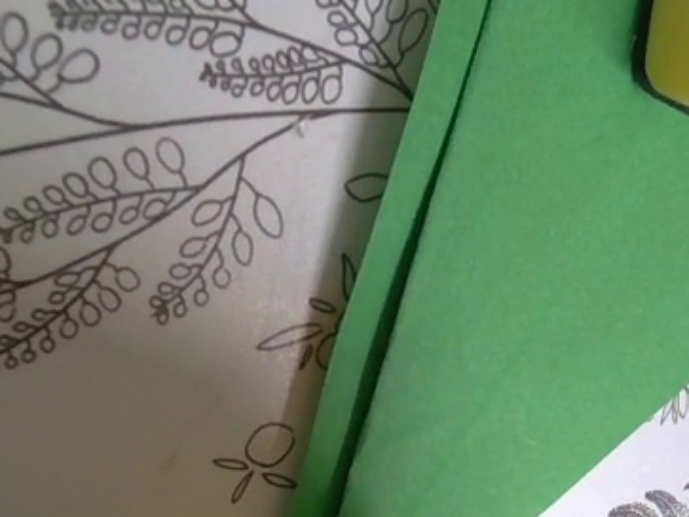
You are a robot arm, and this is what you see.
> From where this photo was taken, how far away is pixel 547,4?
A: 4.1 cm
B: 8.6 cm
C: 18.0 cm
B
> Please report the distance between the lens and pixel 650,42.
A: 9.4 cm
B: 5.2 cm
A
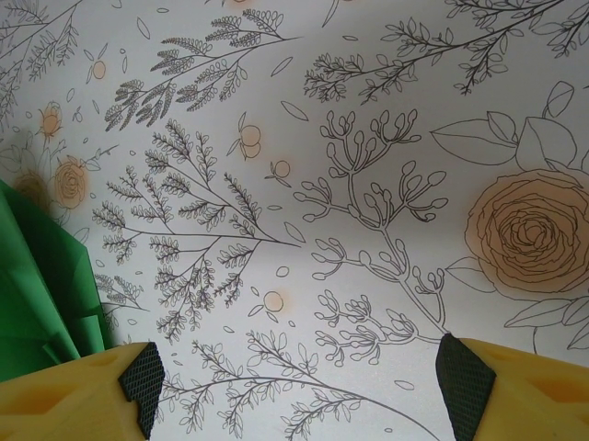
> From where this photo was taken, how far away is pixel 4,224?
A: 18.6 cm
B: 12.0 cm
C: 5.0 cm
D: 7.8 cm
A
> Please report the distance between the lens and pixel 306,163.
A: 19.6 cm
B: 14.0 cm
B
